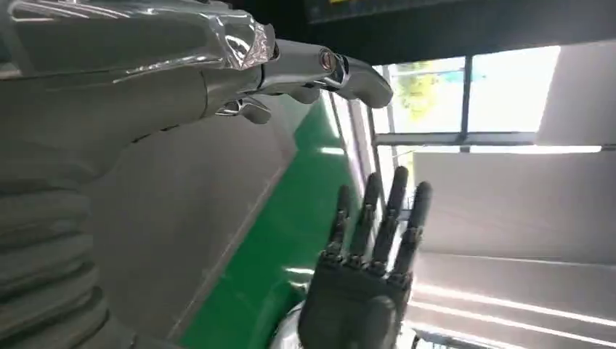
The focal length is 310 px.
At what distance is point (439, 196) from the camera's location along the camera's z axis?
317.4 cm
